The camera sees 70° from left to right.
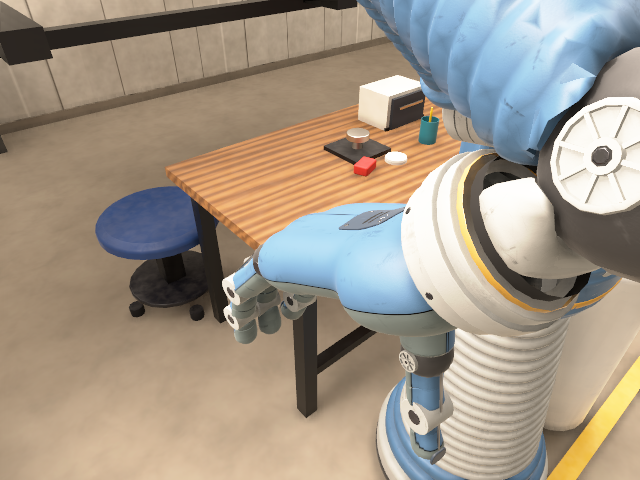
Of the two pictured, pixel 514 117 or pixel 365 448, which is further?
pixel 365 448

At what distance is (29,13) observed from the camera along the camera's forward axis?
3.84 metres

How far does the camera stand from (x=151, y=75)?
473.2 cm

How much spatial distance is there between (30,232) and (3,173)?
0.98m

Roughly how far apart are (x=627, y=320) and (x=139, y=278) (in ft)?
6.92

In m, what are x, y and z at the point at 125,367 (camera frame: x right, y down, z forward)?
(-0.880, 0.577, 2.055)

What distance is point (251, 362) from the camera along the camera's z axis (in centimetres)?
207.8

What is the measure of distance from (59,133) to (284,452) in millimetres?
3705

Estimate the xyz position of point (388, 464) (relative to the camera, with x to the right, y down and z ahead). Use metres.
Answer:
(0.238, 0.779, 1.575)

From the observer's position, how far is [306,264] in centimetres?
27.7

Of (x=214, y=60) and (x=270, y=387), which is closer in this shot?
(x=270, y=387)

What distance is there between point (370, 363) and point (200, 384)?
0.76 meters

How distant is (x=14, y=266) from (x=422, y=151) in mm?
2365

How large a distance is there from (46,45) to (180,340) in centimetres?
161.0

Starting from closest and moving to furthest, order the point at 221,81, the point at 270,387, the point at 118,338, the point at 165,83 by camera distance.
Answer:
1. the point at 270,387
2. the point at 118,338
3. the point at 165,83
4. the point at 221,81

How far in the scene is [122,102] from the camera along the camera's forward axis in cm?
463.7

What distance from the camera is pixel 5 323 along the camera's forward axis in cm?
226.7

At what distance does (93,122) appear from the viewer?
14.154 feet

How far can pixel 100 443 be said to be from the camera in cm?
176.7

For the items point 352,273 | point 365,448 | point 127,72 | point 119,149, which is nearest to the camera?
point 352,273

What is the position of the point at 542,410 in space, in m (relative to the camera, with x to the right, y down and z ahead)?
(0.643, 0.492, 1.311)

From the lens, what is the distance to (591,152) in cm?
13.7
